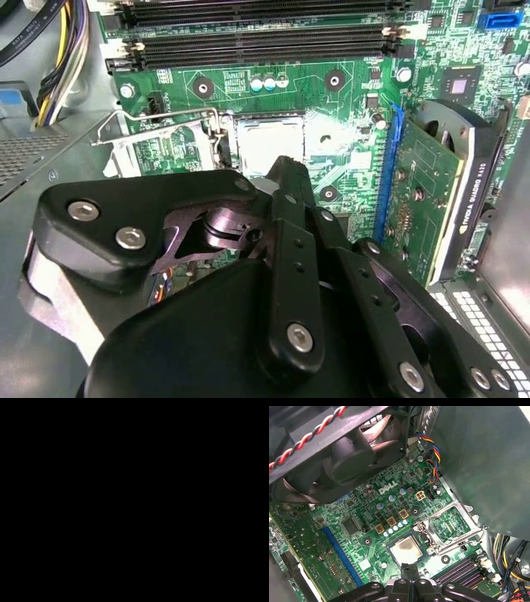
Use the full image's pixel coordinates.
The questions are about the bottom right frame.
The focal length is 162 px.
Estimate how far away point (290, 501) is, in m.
0.105
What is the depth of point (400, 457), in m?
0.157
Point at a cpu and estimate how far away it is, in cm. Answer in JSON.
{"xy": [407, 549], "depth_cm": 20.8}
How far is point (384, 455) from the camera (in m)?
0.151
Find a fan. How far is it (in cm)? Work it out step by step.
Location: (359, 451)
Opposite edges: (284, 502), (407, 424)
Apparent span = √((407 − 284)² + (502 − 424)²) = 146 px
Real span ≈ 9.4 cm
Depth = focal length × real span ÷ apparent span = 162 × 9.4 ÷ 146 = 10.4 cm
